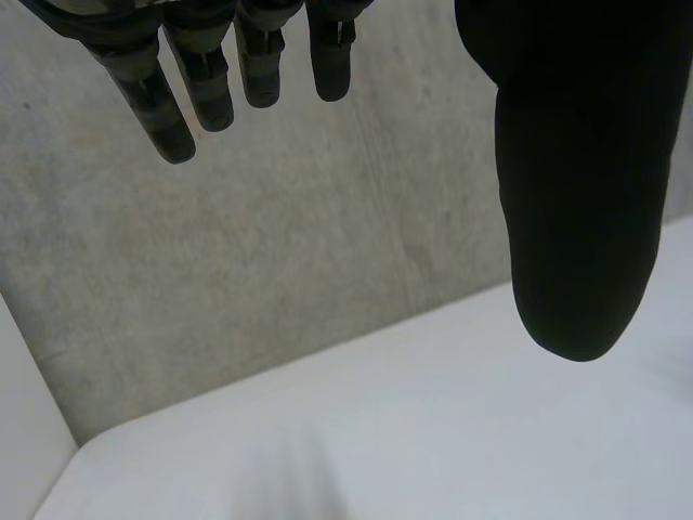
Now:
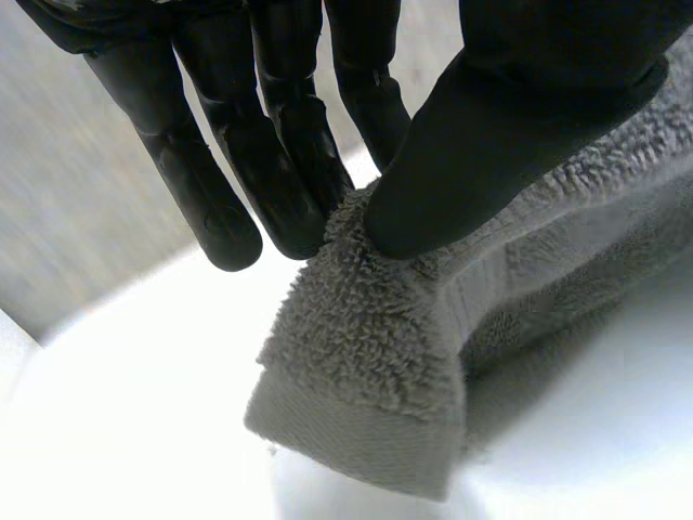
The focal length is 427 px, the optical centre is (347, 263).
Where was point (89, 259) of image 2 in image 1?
[152, 368]
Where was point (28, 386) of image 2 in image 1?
[50, 505]
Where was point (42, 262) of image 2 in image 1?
[109, 364]
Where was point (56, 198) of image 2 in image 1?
[141, 306]
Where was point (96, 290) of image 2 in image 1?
[149, 401]
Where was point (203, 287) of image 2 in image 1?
[255, 435]
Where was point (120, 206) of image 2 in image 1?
[196, 323]
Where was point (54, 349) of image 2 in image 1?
[90, 461]
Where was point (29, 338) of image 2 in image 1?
[71, 439]
